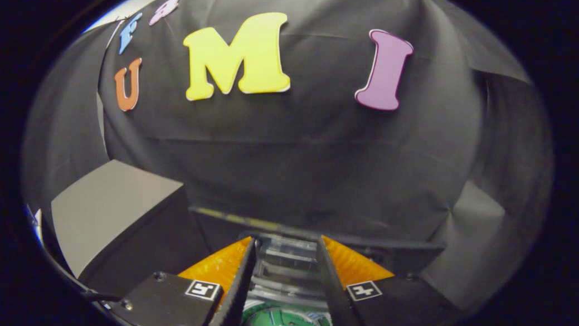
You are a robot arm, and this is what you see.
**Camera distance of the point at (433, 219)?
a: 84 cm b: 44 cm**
b

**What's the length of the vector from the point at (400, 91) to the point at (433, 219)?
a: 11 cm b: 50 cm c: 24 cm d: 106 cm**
b

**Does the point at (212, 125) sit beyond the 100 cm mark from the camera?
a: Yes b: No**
b

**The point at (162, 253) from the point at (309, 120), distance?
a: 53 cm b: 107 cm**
a

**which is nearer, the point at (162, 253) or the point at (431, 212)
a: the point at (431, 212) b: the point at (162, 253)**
b

